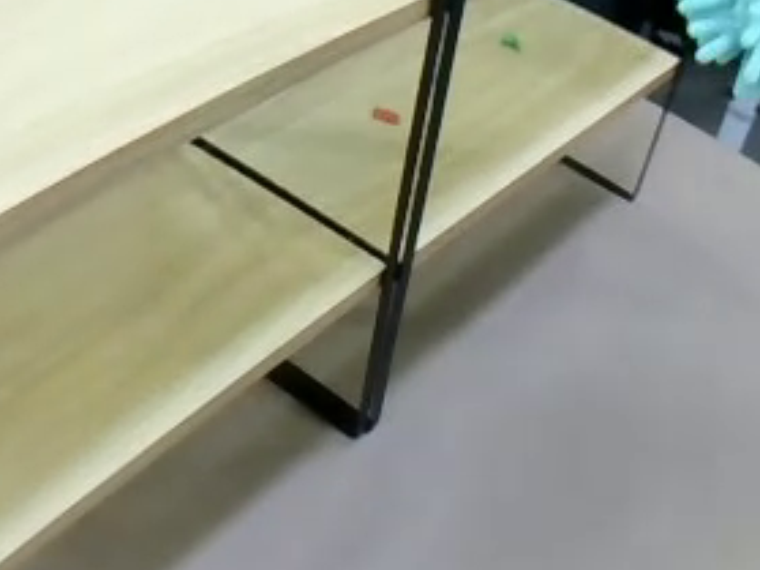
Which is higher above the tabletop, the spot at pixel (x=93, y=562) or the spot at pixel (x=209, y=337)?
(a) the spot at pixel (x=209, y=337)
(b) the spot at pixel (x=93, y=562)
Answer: a
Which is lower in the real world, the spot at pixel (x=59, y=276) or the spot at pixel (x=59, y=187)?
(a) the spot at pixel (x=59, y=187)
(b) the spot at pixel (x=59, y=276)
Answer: b
